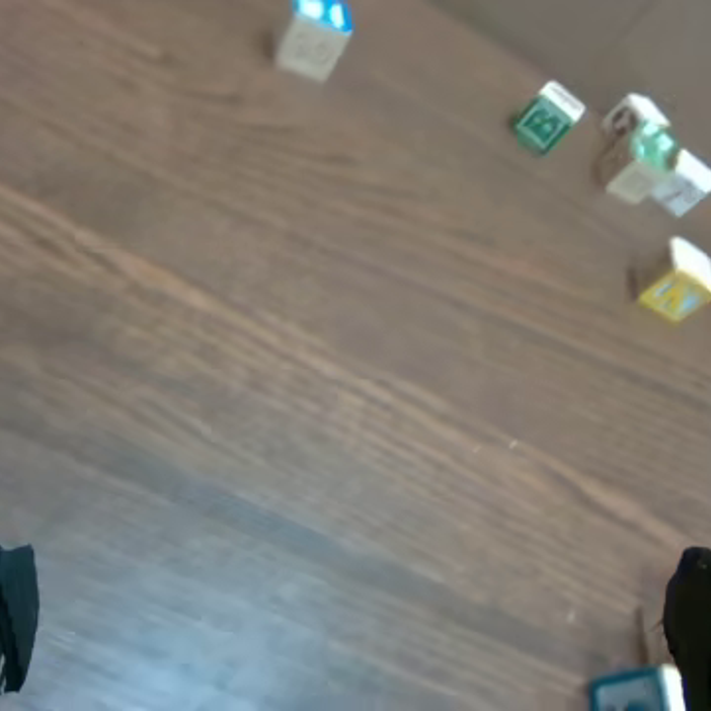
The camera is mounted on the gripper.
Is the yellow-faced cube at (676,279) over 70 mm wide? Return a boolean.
false

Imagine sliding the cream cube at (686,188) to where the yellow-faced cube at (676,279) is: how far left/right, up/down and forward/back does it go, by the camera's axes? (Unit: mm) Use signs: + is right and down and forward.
-58, 76, -95

